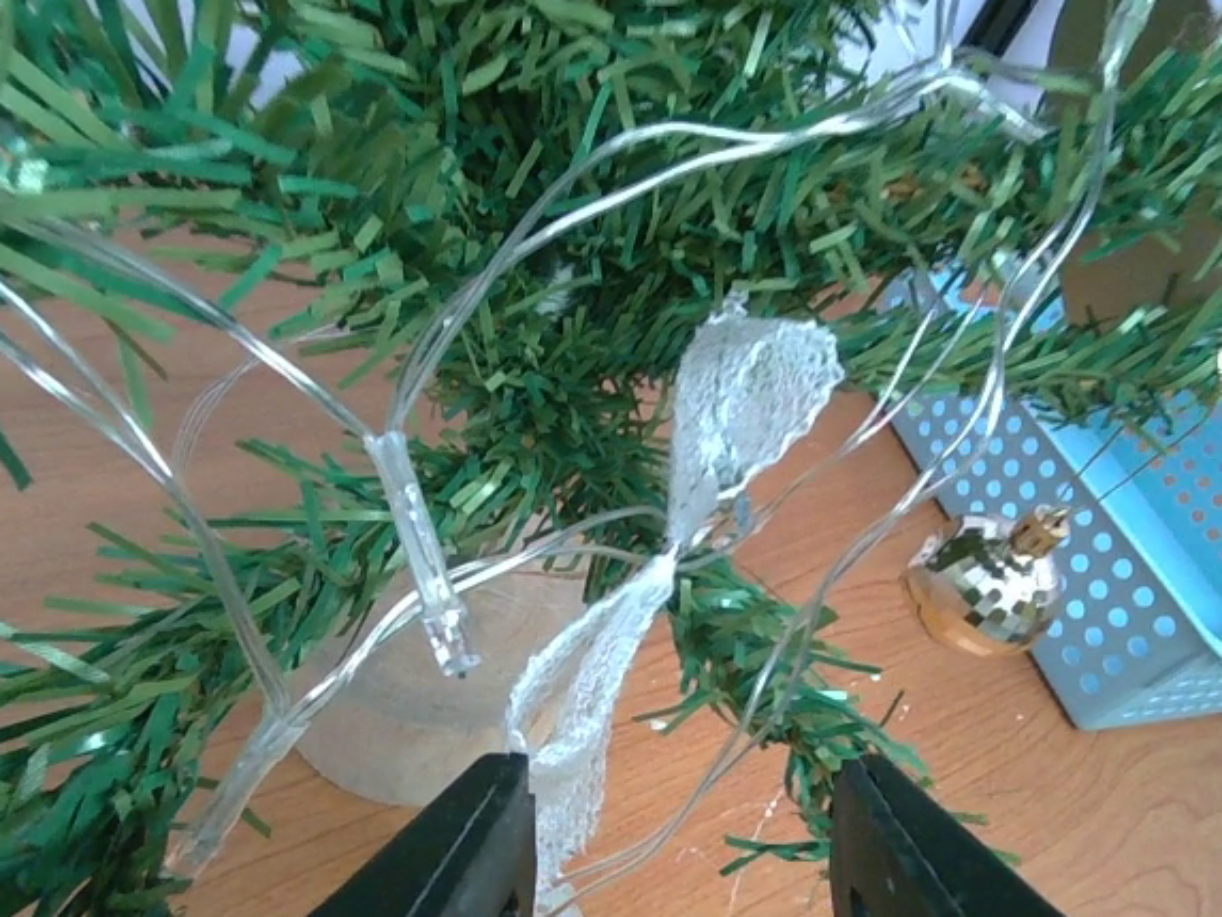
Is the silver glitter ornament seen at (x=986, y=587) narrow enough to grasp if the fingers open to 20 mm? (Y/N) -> N
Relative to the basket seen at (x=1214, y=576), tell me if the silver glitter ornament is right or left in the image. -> left
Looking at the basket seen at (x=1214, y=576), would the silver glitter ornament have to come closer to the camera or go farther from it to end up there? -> farther
